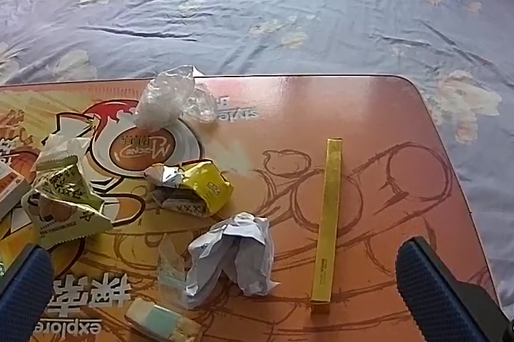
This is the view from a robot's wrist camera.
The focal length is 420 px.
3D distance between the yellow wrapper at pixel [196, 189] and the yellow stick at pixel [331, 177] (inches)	4
